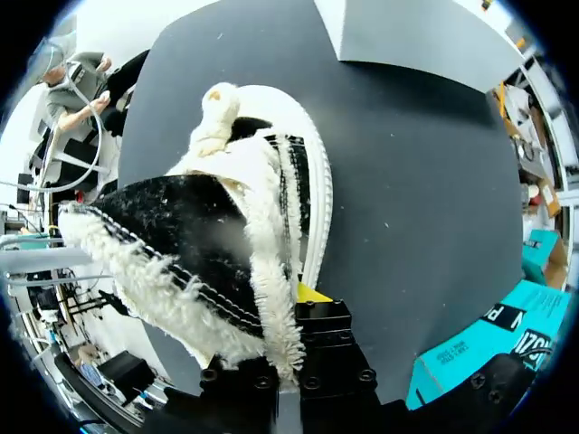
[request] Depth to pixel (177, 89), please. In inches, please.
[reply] About 7.9 inches.
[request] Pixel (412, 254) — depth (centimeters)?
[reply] Depth: 16.6 centimeters.
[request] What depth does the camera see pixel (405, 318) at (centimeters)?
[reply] Somewhere near 16.4 centimeters.
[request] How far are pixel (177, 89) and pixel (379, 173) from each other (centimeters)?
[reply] approx 29.6 centimeters
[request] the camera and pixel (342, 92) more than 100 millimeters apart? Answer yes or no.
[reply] yes
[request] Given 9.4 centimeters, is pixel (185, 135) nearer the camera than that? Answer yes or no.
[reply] no
